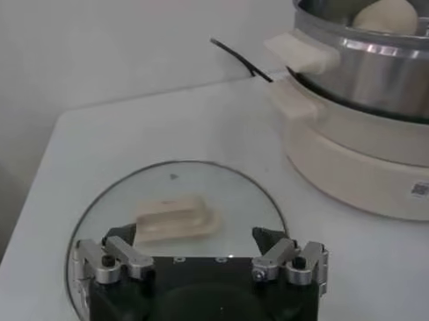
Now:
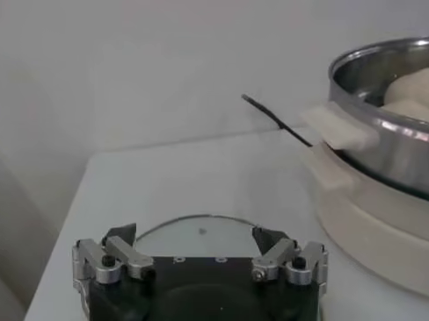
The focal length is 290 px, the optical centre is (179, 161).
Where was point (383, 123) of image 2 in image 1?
[347, 42]
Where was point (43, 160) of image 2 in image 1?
[4, 121]
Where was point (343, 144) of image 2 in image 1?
[303, 66]
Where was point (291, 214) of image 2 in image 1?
[261, 155]
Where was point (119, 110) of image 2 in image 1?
[81, 61]
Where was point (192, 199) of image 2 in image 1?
[163, 148]
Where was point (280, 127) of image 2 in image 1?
[250, 72]
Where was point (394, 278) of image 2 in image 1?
[357, 204]
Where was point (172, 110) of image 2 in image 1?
[138, 60]
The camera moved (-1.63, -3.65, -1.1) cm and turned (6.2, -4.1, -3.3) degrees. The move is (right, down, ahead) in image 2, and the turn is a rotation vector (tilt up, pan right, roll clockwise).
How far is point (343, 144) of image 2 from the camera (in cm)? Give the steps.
Match in image 1: (303, 66)
Lens distortion: small
With the camera's turn undone = (303, 66) rotated by (-6.2, 4.1, 3.3) degrees = (329, 105)
Disparity in y = 105 - 144 = -39 px
Pixels from centre = 105 - 161 = -56 px
Depth = (focal length * move down - pixels from centre * move ahead) / disparity = (290 * (-3.65) - (-56) * (-1.1)) / (-39) = (-1058.5 - 61.6) / (-39) = -1120.1 / (-39) = 28.7 cm
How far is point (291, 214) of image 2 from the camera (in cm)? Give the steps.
Match in image 1: (261, 155)
Lens distortion: small
With the camera's turn undone = (261, 155) rotated by (-6.2, 4.1, 3.3) degrees = (284, 192)
Disparity in y = 192 - 214 = -22 px
Pixels from centre = 192 - 161 = 31 px
Depth = (focal length * move down - pixels from centre * move ahead) / disparity = (290 * (-3.65) - 31 * (-1.1)) / (-22) = (-1058.5 - (-34.1)) / (-22) = -1024.4 / (-22) = 46.6 cm
